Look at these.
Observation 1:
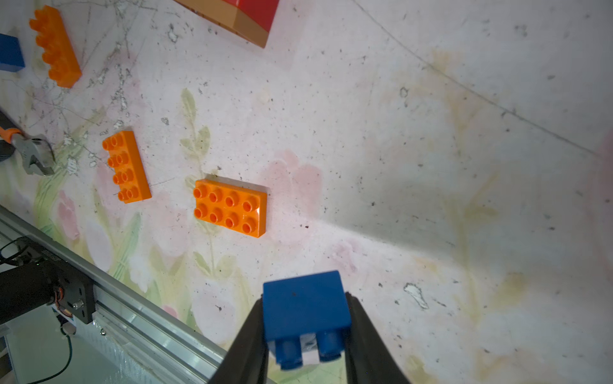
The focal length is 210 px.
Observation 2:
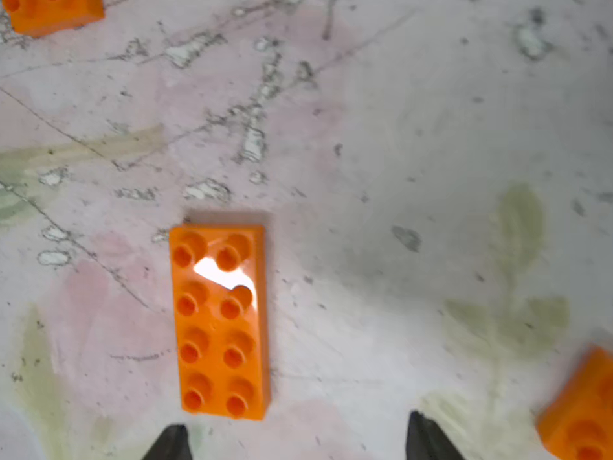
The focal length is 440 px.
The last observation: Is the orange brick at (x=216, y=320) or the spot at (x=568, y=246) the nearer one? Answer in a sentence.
Comparing the orange brick at (x=216, y=320) and the spot at (x=568, y=246), the smaller distance from the camera belongs to the spot at (x=568, y=246).

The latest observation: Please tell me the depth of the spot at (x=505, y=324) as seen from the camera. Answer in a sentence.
The spot at (x=505, y=324) sits 0.140 meters from the camera.

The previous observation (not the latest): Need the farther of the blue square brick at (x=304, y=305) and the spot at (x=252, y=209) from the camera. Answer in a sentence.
When the blue square brick at (x=304, y=305) and the spot at (x=252, y=209) are compared by camera distance, the farther is the spot at (x=252, y=209).

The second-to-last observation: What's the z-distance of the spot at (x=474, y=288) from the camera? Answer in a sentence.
The camera is separated from the spot at (x=474, y=288) by 0.123 meters.

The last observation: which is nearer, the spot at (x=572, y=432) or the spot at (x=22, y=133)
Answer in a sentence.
Looking at the spot at (x=572, y=432) and the spot at (x=22, y=133), what sits nearer the lens is the spot at (x=572, y=432).

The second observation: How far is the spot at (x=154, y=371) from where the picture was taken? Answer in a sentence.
The distance from the camera to the spot at (x=154, y=371) is 0.174 meters.

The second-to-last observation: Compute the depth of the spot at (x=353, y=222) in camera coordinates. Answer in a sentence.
The spot at (x=353, y=222) sits 0.143 meters from the camera.

